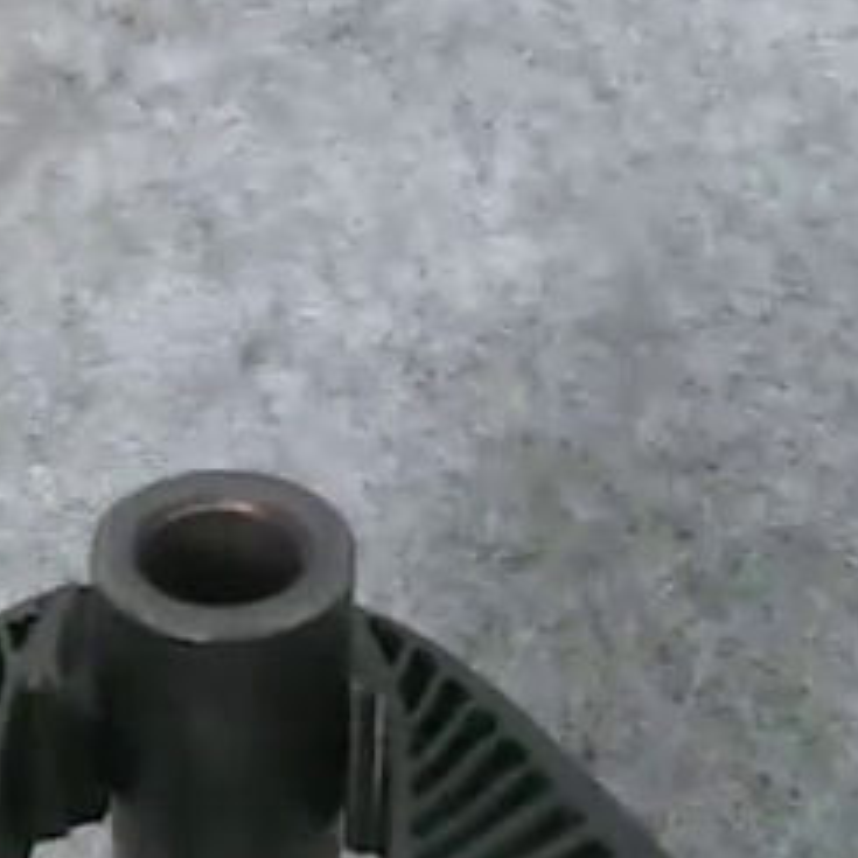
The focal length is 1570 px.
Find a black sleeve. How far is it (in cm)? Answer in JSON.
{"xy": [218, 712], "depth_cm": 11.3}
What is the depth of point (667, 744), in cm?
23.3
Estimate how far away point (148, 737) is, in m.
0.12
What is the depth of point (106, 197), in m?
0.28
